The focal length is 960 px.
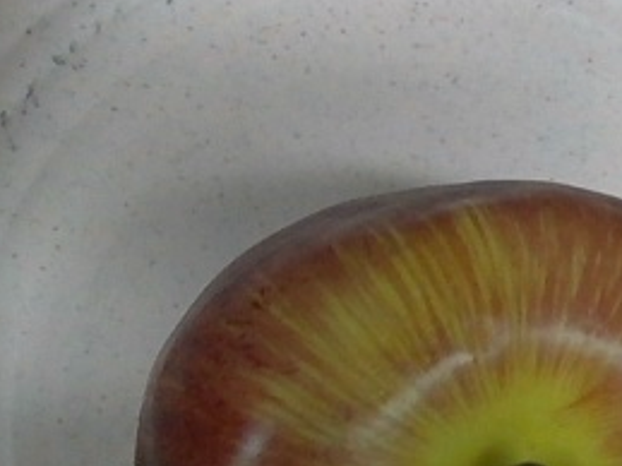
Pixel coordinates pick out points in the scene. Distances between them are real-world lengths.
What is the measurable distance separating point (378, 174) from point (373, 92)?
0.015 m

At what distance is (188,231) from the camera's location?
6.44 inches

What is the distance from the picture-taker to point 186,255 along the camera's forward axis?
0.533ft

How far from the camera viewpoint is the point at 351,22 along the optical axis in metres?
0.174

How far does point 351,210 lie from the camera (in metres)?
0.107

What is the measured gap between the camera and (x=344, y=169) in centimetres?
17.0

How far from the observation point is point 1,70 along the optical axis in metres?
0.159

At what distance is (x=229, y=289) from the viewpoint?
0.103 metres

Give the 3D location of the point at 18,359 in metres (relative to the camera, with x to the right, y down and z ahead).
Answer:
(-0.046, 0.020, 0.155)

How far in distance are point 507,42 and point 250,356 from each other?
4.12 inches

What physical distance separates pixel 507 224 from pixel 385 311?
16 mm

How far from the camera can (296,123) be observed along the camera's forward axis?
0.170 meters

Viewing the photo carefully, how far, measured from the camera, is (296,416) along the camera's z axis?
9.1 cm

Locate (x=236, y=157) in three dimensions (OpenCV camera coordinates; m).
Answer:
(-0.012, -0.013, 0.167)

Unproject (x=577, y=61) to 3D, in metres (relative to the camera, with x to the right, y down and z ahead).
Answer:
(0.050, -0.032, 0.179)

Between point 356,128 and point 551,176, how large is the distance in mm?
37

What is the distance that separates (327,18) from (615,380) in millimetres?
101
